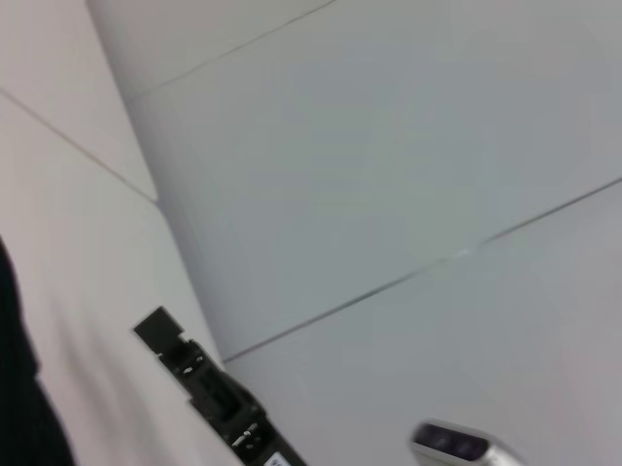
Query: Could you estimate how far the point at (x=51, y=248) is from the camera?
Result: 38.9 centimetres
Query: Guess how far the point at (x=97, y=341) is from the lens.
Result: 39.4 centimetres
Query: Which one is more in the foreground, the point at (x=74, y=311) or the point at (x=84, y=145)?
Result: The point at (x=74, y=311)
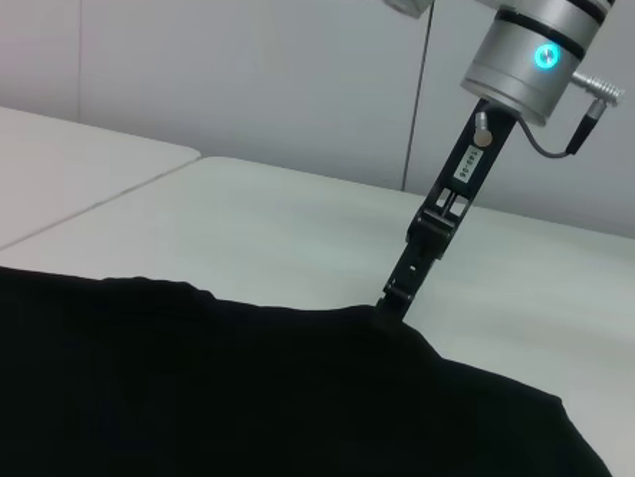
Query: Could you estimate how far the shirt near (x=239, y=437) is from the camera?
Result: 42.2 centimetres
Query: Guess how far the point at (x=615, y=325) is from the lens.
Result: 61.4 centimetres
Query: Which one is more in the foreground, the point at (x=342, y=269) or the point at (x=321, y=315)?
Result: The point at (x=321, y=315)
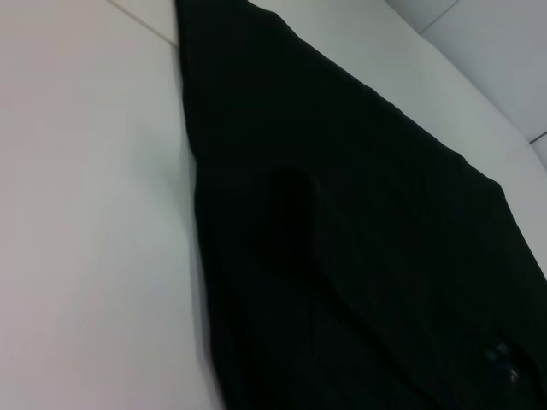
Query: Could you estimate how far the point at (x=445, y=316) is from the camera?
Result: 38.2 centimetres
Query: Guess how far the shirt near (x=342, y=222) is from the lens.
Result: 33.9 centimetres
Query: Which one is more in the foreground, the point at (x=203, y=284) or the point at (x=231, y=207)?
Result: The point at (x=203, y=284)
